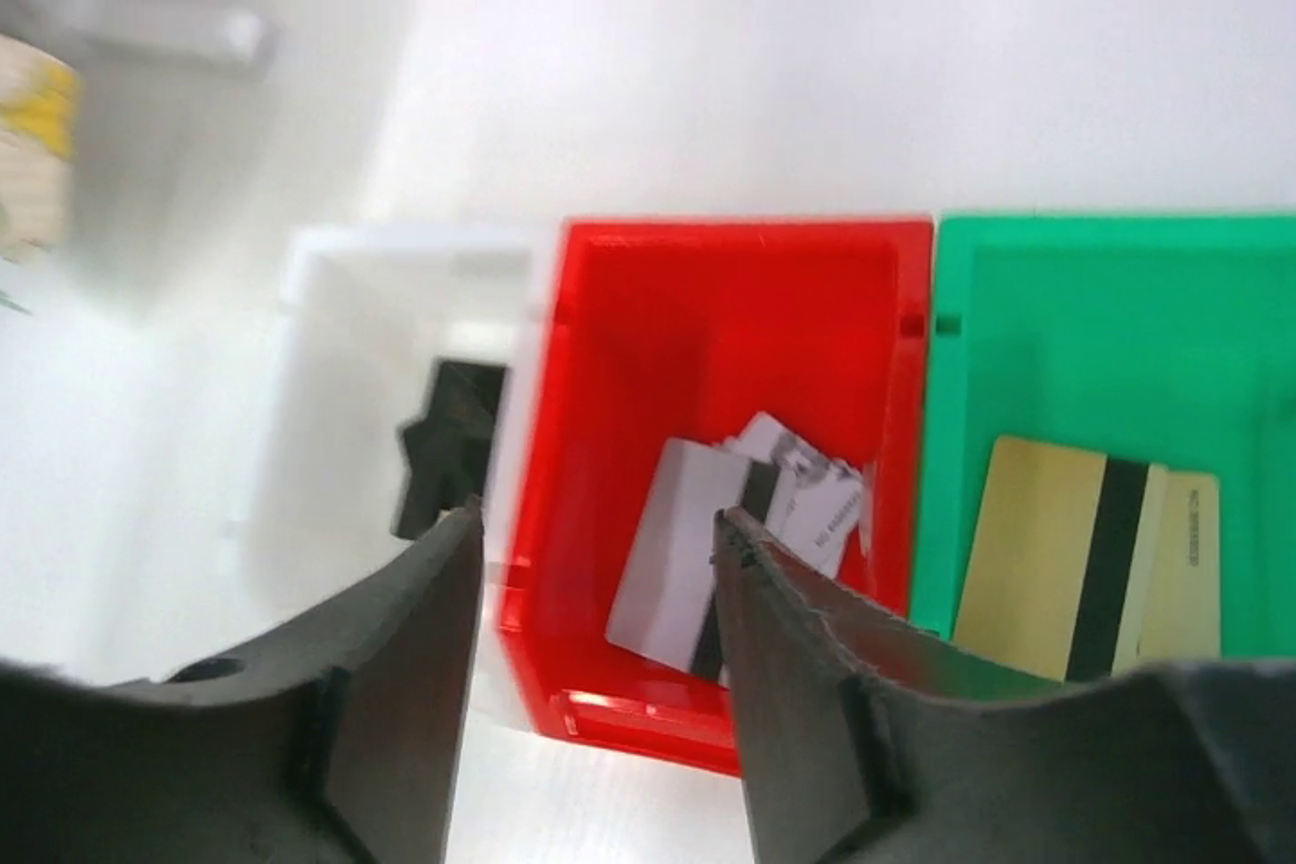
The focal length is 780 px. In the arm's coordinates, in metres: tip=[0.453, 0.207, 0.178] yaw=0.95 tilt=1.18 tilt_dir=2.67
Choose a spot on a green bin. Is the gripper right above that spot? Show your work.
Green bin: at (1156, 341)
Spot straight below the gripper: (738, 584)
Offset right in the image: about 0.147 m
Offset up in the image: about 0.075 m
Image right, in the arm's axes = (cos(yaw), sin(yaw)) = (cos(0.95), sin(0.95)) = (0.582, 0.813)
Image up, in the arm's axes = (-sin(yaw), cos(yaw)) = (-0.813, 0.582)
Move = offset right * image right + offset up * image up = 0.147 * (0.582, 0.813) + 0.075 * (-0.813, 0.582) = (0.025, 0.163) m
New position = tip + move = (0.453, 0.207) + (0.025, 0.163) = (0.478, 0.370) m
Distance to move = sqrt(0.025^2 + 0.163^2) = 0.165 m
Lined up (within 0.02 m)? 0.165 >= 0.02, so no
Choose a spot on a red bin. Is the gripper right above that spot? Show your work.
Red bin: at (722, 323)
Spot straight below the gripper: (738, 584)
Offset right in the image: about 0.000 m
Offset up in the image: about 0.101 m
Image right, in the arm's axes = (cos(yaw), sin(yaw)) = (cos(0.95), sin(0.95)) = (0.582, 0.813)
Image up, in the arm's axes = (-sin(yaw), cos(yaw)) = (-0.813, 0.582)
Move = offset right * image right + offset up * image up = 0.000 * (0.582, 0.813) + 0.101 * (-0.813, 0.582) = (-0.082, 0.059) m
New position = tip + move = (0.453, 0.207) + (-0.082, 0.059) = (0.371, 0.266) m
Distance to move = sqrt((-0.082)^2 + 0.059^2) = 0.101 m
Lined up (within 0.02 m)? 0.101 >= 0.02, so no
